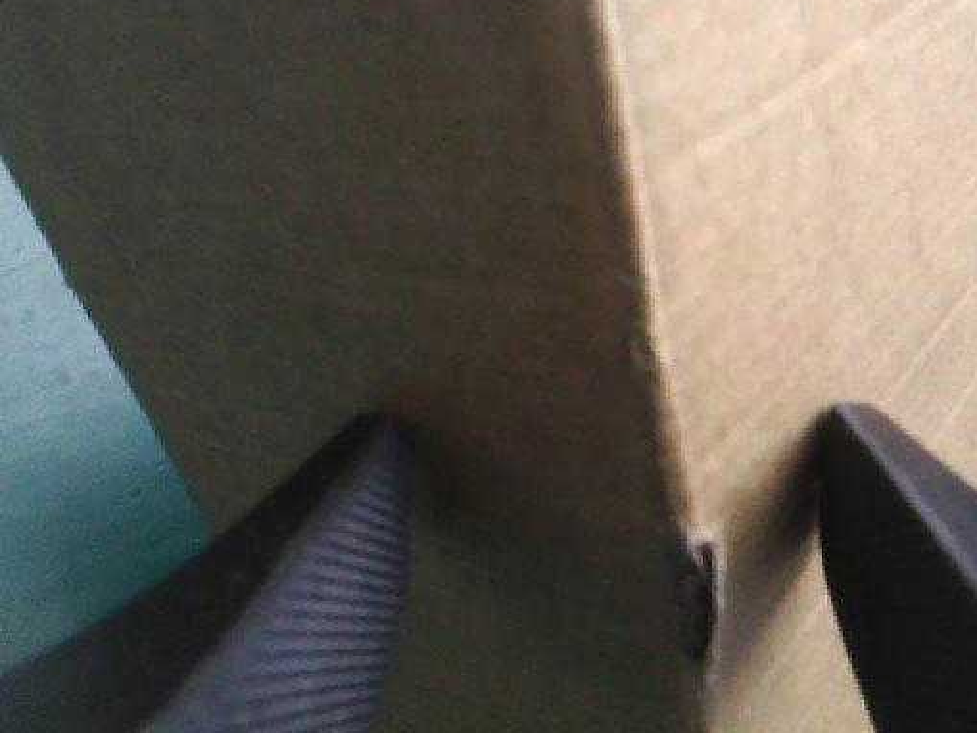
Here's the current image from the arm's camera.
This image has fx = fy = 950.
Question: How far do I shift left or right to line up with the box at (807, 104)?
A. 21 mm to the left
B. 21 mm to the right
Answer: B.

